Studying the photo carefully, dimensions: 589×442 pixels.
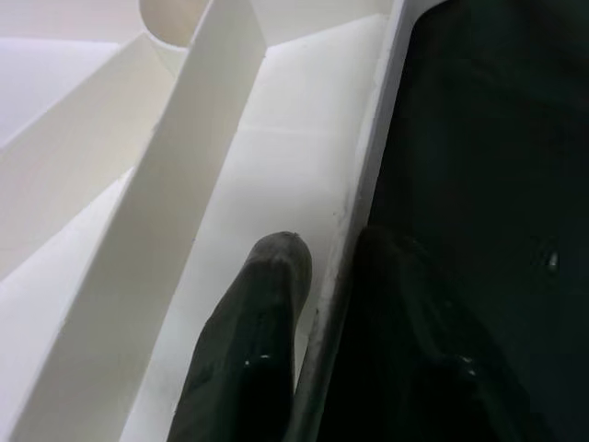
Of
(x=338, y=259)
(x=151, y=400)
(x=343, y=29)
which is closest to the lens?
(x=338, y=259)

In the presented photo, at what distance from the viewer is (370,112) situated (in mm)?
118

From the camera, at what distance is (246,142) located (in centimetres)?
16.4

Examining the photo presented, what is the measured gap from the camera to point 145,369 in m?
0.13

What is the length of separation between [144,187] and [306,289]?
0.208ft

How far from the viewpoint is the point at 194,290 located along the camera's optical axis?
5.39 inches

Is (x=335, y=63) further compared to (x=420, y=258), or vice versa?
(x=335, y=63)

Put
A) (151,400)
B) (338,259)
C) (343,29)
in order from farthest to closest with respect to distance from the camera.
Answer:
(343,29) > (151,400) > (338,259)

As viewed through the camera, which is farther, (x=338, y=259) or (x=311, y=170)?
(x=311, y=170)

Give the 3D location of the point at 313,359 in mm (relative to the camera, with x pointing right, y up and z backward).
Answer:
(3, -29, -77)

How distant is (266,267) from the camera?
7.3cm

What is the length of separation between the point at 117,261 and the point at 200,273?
3.3cm

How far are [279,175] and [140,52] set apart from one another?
0.08 meters

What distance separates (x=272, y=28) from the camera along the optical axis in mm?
176

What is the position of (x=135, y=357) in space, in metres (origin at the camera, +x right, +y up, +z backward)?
(-0.054, -0.046, -0.126)

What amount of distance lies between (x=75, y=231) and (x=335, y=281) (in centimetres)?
14.0

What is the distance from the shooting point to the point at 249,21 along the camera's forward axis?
16.8 centimetres

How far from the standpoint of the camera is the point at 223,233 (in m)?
0.14

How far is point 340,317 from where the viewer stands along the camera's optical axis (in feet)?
0.29

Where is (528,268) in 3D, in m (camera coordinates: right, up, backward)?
(0.059, -0.012, -0.094)

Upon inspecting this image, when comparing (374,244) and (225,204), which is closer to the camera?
(374,244)

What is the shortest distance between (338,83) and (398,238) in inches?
3.69

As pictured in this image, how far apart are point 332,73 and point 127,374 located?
14.2cm
